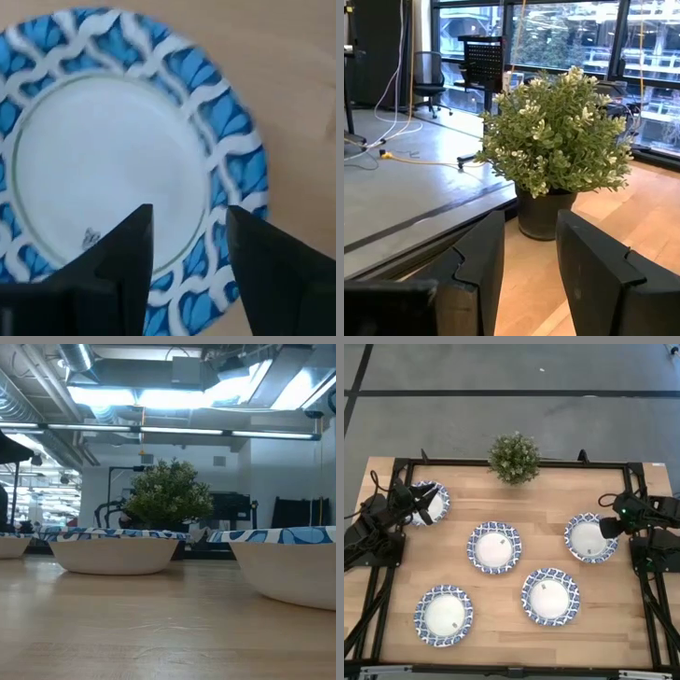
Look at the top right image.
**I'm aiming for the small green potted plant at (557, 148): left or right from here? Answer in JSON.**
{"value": "right"}

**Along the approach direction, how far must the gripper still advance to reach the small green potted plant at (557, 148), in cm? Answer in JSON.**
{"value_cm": 22.0}

